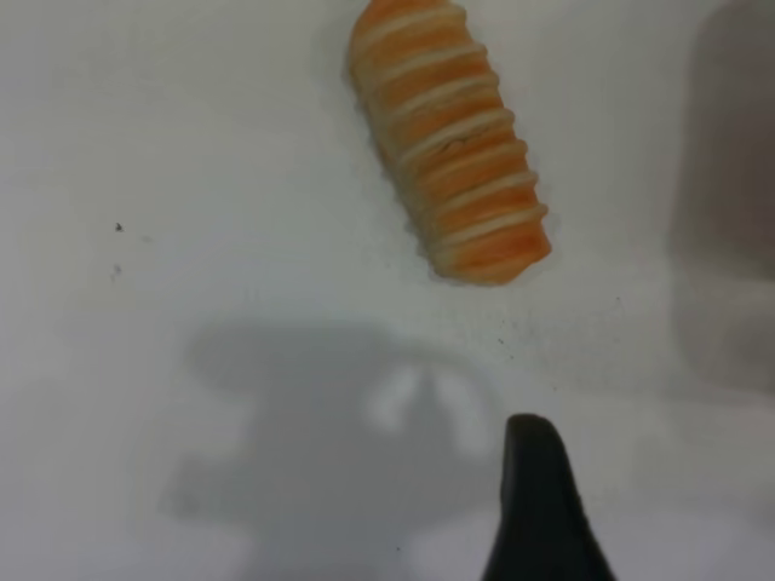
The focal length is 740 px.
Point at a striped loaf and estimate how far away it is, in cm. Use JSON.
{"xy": [424, 79], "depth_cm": 31.0}
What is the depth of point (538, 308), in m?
0.362
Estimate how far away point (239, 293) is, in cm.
34.3
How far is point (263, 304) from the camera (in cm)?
34.4
